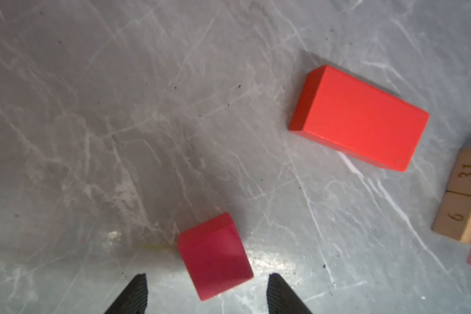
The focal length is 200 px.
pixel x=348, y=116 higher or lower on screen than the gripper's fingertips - Higher.
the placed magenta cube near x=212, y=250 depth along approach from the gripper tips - 11 mm.
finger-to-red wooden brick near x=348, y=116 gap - 100 mm.
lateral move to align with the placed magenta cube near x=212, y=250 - Right by 3 mm.
